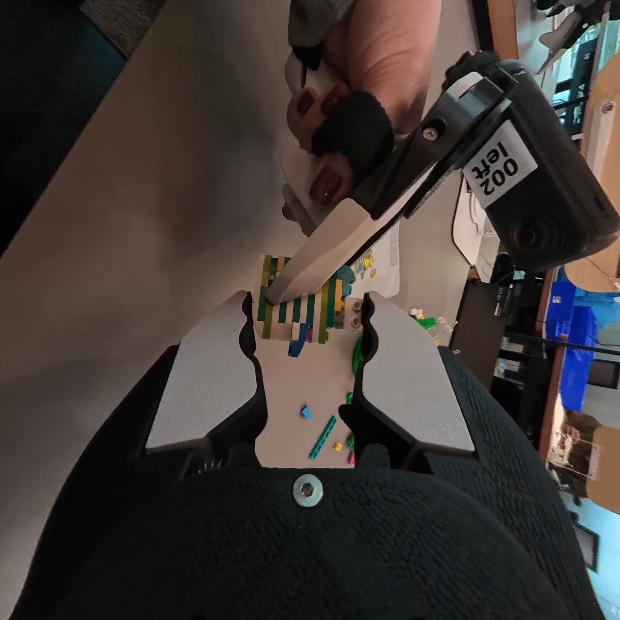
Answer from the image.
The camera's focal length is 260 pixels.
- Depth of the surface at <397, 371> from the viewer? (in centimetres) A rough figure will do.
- 8 cm
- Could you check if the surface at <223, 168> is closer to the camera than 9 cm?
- Nope
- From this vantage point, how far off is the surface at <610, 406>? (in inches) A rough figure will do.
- 104 in
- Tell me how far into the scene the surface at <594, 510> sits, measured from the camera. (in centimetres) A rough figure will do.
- 243 cm
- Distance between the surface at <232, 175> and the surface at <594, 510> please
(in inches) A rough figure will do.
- 159 in
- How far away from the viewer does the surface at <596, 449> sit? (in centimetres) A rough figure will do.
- 118 cm
